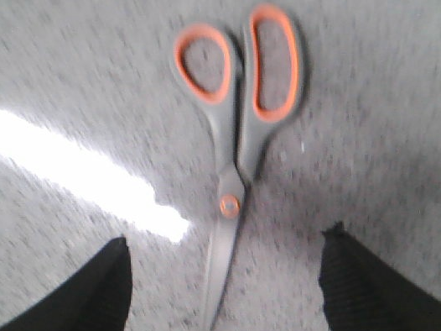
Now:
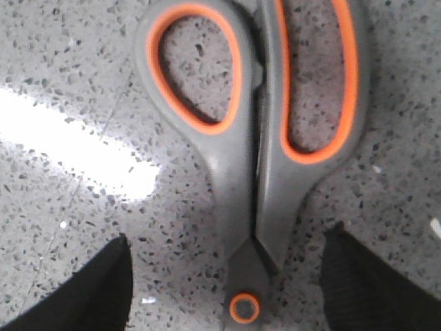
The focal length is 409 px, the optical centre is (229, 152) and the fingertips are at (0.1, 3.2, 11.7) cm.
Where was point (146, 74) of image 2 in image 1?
[173, 67]
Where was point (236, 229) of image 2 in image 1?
[224, 158]
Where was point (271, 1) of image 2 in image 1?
[248, 27]
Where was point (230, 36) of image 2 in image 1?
[223, 47]
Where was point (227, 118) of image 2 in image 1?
[220, 92]
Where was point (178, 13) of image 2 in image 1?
[194, 35]
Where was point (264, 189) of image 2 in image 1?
[242, 136]
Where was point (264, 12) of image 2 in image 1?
[244, 34]
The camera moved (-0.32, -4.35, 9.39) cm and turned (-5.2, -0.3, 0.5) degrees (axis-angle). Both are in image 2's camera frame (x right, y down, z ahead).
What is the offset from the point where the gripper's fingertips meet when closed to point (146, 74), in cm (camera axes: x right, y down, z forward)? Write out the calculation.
In image 1: (173, 67)
Lens distortion: small
With the camera's turn undone = (173, 67) rotated by (5.2, 0.3, -0.5) degrees = (173, 28)
Disparity in y = 28 - 74 = -46 px
Pixels from centre = 28 - 152 = -124 px
Depth = (focal length × move down - pixels from centre × move ahead) / disparity = (409 × (-4.35) - (-124) × 9.39) / (-46) = (-1779.15 - (-1164.36)) / (-46) = -614.79 / (-46) = 13.4 cm
Right of the camera = (x - centre x) × depth / focal length = (146 - 229) × 13.4 / 409 = -2.7 cm
Down from the camera = (y - centre y) × depth / focal length = (74 - 152) × 13.4 / 409 = -2.6 cm
Offset = (right, down, depth) - fingertips = (-2.7, -2.6, 13.4) - (0.1, 3.2, 11.7) = (-2.8, -5.8, 1.7) cm
Between the fingers? no
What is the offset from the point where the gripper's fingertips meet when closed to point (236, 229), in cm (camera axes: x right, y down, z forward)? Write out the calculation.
In image 1: (224, 158)
Lens distortion: small
With the camera's turn undone = (224, 158) rotated by (5.2, 0.3, -0.5) degrees = (226, 121)
Disparity in y = 121 - 229 = -108 px
Pixels from centre = 121 - 152 = -31 px
Depth = (focal length × move down - pixels from centre × move ahead) / disparity = (409 × (-4.35) - (-31) × 9.39) / (-108) = (-1779.15 - (-291.09)) / (-108) = -1488.06 / (-108) = 13.8 cm
Right of the camera = (x - centre x) × depth / focal length = (236 - 229) × 13.8 / 409 = 0.2 cm
Down from the camera = (y - centre y) × depth / focal length = (229 - 152) × 13.8 / 409 = 2.6 cm
Offset = (right, down, depth) - fingertips = (0.2, 2.6, 13.8) - (0.1, 3.2, 11.7) = (0.1, -0.6, 2.1) cm
Between the fingers? no
